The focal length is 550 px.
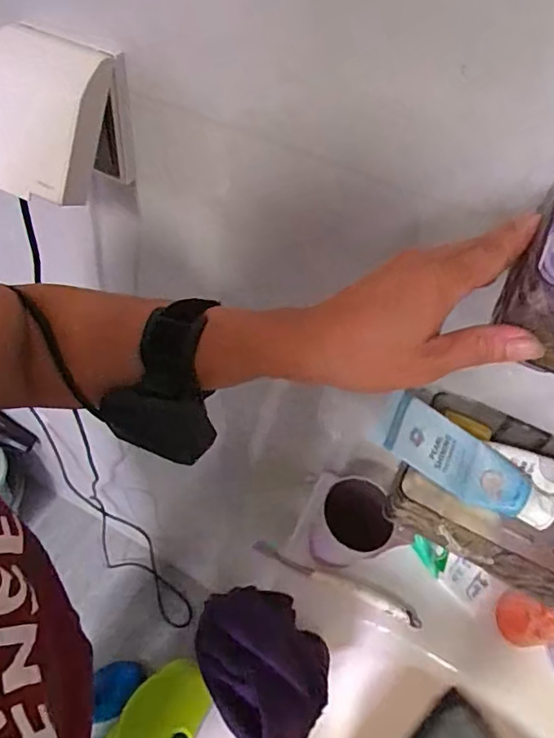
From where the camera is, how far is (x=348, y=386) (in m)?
0.303

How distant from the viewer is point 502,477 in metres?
0.474

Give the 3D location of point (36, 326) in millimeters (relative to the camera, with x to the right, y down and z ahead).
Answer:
(-156, -28, 347)

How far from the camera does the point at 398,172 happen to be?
374 millimetres

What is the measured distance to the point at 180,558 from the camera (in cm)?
130.2

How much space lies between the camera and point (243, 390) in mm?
1146

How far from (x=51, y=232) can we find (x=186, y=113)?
0.228 m

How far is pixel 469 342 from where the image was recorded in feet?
0.937

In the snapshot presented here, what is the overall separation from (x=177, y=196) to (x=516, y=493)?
388 mm

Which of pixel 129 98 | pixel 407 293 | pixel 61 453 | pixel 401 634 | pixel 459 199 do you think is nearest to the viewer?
pixel 407 293

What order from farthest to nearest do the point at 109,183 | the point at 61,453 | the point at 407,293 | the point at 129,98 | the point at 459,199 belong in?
the point at 61,453 > the point at 109,183 > the point at 129,98 > the point at 459,199 > the point at 407,293

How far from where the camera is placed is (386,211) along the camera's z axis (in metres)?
0.395

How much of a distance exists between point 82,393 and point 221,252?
23.1cm

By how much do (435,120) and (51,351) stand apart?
288 mm

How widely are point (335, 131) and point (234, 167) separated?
106 mm

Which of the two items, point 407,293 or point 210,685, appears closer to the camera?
point 407,293

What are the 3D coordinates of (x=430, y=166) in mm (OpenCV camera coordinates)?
(103, -136, 364)

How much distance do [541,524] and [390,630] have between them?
221 millimetres

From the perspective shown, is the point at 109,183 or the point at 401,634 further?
the point at 401,634

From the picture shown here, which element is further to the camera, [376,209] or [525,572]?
[525,572]

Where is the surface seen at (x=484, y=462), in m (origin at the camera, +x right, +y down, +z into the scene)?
(0.175, 0.078, 0.484)

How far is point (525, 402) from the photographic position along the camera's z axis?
1.556 feet

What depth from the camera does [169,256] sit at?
55.3 cm
